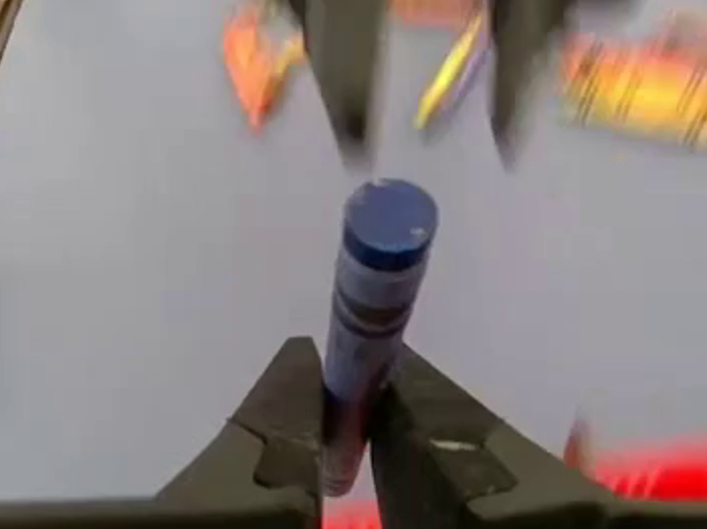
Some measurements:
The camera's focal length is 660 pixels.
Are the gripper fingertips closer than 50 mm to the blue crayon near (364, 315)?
yes

